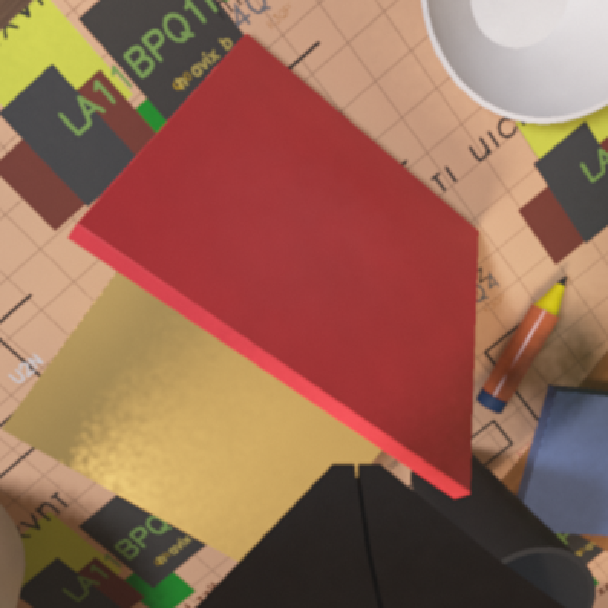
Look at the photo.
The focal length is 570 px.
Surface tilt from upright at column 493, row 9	90°
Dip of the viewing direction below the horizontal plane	71°
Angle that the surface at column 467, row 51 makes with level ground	42°
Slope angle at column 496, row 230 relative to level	0°
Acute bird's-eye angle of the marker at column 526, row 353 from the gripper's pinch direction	63°
